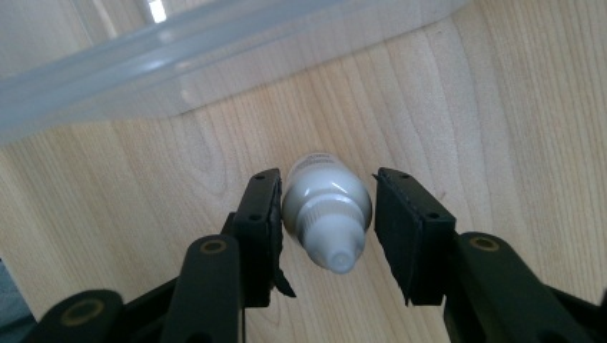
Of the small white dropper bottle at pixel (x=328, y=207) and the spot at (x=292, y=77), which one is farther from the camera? spot at (x=292, y=77)
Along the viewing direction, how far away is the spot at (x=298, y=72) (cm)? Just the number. 14.2
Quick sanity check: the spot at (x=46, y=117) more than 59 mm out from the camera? yes
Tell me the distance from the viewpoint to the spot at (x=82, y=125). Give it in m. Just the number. 0.145
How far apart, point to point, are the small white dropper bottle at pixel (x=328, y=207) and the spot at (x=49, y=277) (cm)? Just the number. 16.5
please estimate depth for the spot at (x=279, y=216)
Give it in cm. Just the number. 8.8
